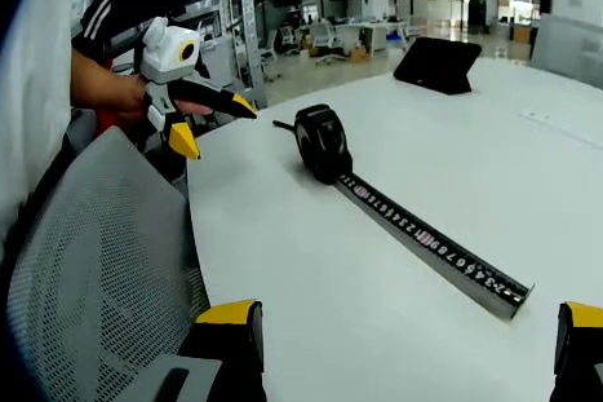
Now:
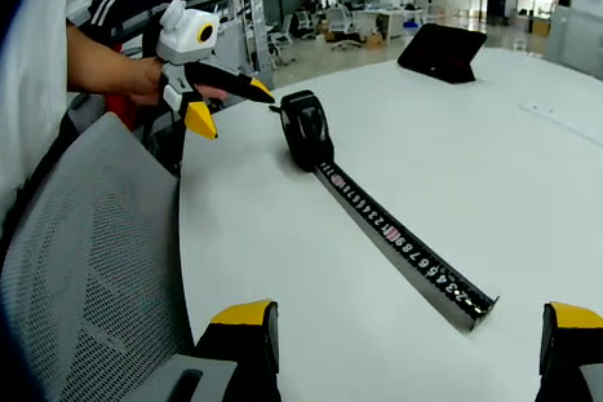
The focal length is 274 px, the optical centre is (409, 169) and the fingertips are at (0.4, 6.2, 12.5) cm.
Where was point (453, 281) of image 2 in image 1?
[491, 275]
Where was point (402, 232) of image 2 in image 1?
[435, 235]
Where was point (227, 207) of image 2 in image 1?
[241, 220]
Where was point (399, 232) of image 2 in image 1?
[432, 236]
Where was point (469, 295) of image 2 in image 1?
[507, 287]
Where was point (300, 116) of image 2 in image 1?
[319, 130]
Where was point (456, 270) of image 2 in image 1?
[492, 266]
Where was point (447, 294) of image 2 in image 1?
[487, 287]
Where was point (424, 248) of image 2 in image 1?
[459, 249]
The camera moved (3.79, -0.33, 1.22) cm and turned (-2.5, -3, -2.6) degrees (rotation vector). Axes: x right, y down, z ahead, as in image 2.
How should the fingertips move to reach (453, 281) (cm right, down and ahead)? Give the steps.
Same point in image 1: (491, 275)
Lens distortion: too large to triangulate
Estimated depth: about 18.3 cm
Right of the camera: about 3.1 cm
Down from the camera: about 8.0 cm
Offset = (right, down, depth) - fingertips = (3.1, 8.0, 18.3) - (0.4, 6.2, 12.5) = (2.7, 1.8, 5.8) cm
Is that point where the fingertips would close? no
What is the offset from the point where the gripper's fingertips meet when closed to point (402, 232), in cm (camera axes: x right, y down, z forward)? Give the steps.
Same point in image 1: (435, 235)
Lens distortion: small
With the camera's turn undone = (435, 235) rotated by (2.5, 3, 2.6) degrees = (446, 224)
Shift in x = 446 - 402 = 44 px
Pixels from centre = 446 - 409 = 37 px
Depth = (focal length * move right - pixels from centre * move ahead) / shift = (274 * 3.79 - 37 * 1.22) / 44 = (1038.46 - 45.14) / 44 = 993.32 / 44 = 22.6 cm
Right of the camera = (x - centre x) * depth / focal length = (402 - 409) * 22.6 / 274 = -0.6 cm
Down from the camera = (y - centre y) * depth / focal length = (232 - 169) * 22.6 / 274 = 5.2 cm
Offset = (right, down, depth) - fingertips = (-0.6, 5.2, 22.6) - (0.4, 6.2, 12.5) = (-1.0, -1.0, 10.1) cm
Is that point where the fingertips would close? no
